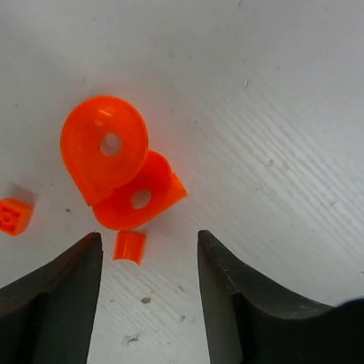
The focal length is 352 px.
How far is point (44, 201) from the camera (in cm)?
20.4
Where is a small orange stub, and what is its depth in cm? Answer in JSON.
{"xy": [129, 245], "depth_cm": 19.8}
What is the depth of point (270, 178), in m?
0.195
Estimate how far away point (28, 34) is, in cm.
19.2
